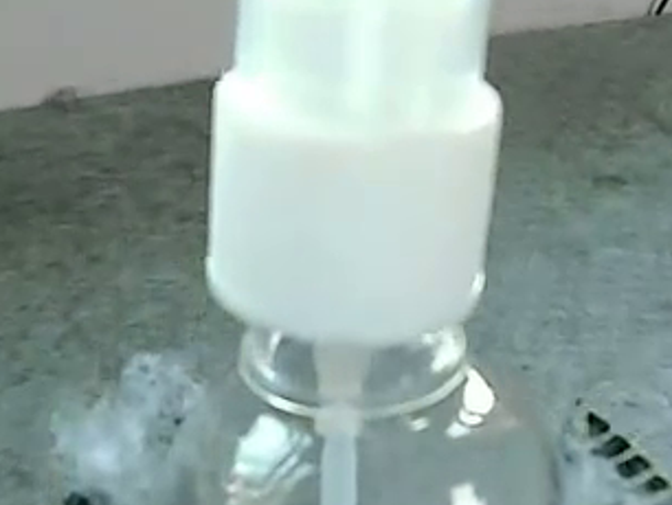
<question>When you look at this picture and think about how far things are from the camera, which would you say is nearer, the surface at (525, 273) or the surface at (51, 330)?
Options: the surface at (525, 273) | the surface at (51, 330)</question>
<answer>the surface at (51, 330)</answer>
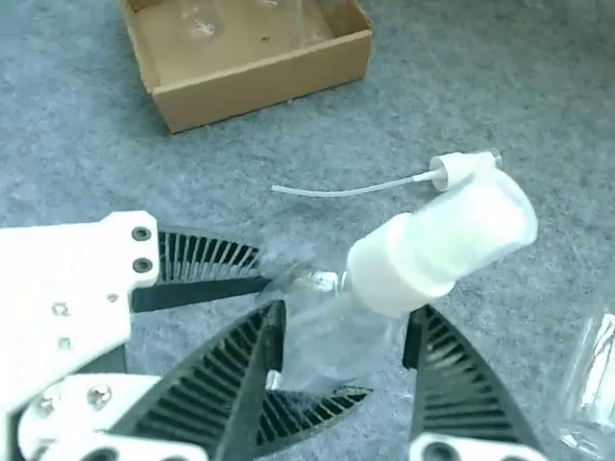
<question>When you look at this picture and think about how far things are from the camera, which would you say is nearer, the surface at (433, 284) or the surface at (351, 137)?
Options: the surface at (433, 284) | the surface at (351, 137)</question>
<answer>the surface at (433, 284)</answer>
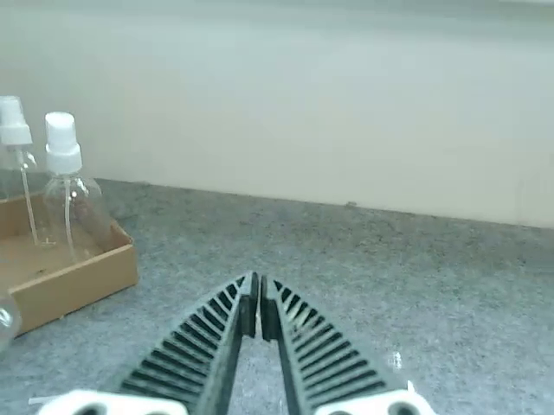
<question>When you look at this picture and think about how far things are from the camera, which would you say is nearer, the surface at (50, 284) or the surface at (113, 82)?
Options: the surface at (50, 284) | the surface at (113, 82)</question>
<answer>the surface at (50, 284)</answer>
